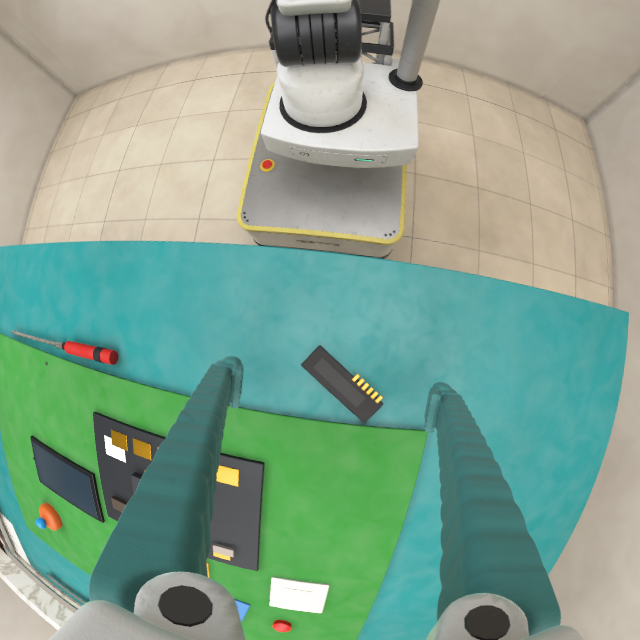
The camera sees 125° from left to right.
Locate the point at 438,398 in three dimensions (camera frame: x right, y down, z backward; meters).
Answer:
(0.108, 0.071, -0.245)

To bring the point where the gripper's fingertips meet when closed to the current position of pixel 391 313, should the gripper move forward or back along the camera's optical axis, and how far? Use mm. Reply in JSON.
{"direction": "forward", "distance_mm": 60}

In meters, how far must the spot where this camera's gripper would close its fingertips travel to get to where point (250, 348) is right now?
0.130

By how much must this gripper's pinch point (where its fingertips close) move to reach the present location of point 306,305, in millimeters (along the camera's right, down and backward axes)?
(-32, -93, -66)

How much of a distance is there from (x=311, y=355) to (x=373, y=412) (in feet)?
0.346

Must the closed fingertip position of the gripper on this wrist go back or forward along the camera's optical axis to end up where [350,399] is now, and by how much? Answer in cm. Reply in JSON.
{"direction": "forward", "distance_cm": 5.6}

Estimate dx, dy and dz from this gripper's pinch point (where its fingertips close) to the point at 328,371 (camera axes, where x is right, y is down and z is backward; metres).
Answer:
(-0.005, -0.013, -0.058)

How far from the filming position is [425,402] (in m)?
0.349

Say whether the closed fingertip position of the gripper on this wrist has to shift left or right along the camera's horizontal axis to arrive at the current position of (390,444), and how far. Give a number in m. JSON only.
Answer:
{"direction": "right", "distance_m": 0.074}

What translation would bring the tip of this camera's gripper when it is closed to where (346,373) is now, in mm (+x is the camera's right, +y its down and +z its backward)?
(17, -10, -58)

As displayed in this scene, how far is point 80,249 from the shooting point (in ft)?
1.255

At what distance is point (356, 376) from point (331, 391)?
0.036 meters

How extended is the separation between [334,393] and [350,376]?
0.029 metres

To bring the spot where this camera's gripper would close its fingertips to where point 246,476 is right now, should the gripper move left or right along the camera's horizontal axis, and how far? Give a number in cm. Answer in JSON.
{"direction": "left", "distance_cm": 11.3}

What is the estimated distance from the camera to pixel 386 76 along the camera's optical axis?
0.553m

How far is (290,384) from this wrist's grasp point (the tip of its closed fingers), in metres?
0.084

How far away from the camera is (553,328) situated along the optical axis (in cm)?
33.9

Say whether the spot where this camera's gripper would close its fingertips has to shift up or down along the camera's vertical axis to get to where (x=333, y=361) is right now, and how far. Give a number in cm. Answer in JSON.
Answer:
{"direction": "up", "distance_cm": 2.5}

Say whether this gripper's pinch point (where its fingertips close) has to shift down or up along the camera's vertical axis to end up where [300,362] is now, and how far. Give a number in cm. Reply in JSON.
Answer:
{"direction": "up", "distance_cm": 2.3}

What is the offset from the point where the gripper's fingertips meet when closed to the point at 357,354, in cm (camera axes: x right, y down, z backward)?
(3.0, -3.3, -6.2)
